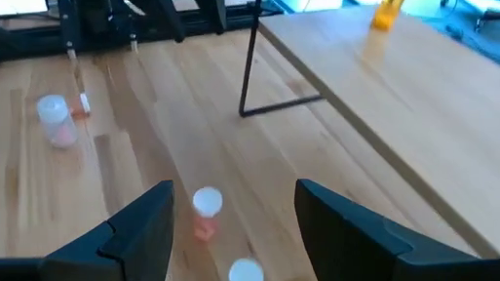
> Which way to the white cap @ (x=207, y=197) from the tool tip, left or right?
left
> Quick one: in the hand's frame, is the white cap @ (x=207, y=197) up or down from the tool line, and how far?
down 95 millimetres
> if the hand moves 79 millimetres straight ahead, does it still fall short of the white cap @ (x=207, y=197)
yep
